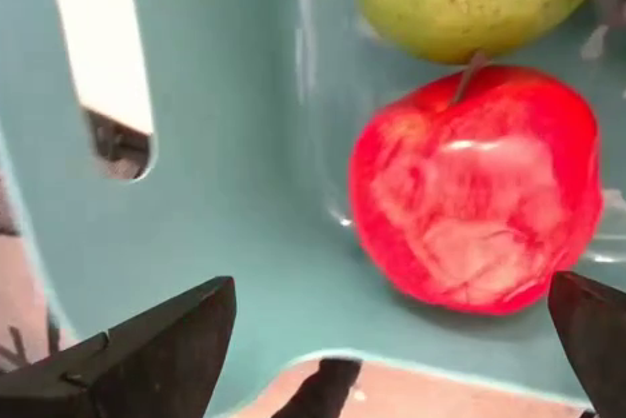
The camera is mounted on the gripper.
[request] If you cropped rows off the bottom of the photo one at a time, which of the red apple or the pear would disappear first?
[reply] the red apple
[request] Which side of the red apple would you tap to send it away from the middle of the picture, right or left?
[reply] left
